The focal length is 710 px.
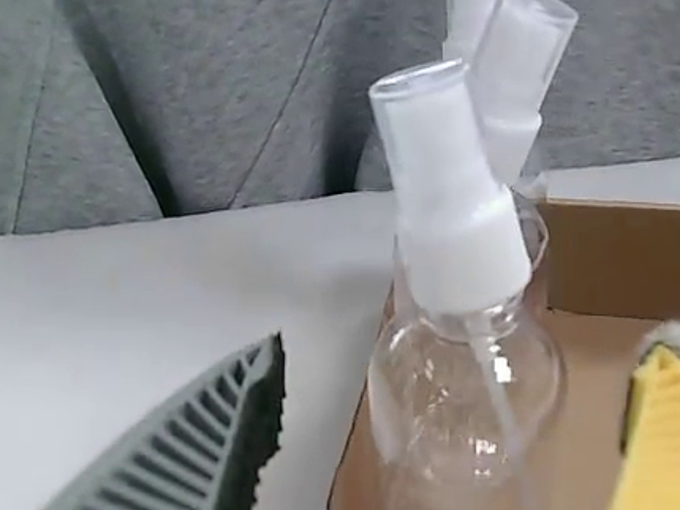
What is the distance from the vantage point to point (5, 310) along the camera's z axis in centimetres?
31.5

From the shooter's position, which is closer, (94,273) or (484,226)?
(484,226)

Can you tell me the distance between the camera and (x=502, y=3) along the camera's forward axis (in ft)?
0.539

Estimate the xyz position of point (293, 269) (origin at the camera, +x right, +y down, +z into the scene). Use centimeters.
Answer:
(-2.1, 0.6, 32.2)

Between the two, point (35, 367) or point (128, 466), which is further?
point (35, 367)

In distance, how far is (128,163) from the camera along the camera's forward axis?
1.185ft

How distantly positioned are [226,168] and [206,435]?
0.267m

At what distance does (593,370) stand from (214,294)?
0.514 ft

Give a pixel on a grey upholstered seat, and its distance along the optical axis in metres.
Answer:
(306, 11), 0.315 metres

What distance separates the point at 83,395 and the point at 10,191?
5.64 inches

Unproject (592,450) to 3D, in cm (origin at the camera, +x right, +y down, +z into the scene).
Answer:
(7.9, 6.1, 22.9)

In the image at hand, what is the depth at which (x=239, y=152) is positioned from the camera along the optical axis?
354 mm

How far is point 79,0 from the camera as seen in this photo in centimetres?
32.5

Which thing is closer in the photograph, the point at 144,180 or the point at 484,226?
the point at 484,226

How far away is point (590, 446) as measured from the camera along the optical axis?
230 mm

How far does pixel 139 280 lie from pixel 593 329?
193mm

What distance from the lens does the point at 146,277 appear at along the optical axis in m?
0.324

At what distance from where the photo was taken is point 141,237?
35.0 cm
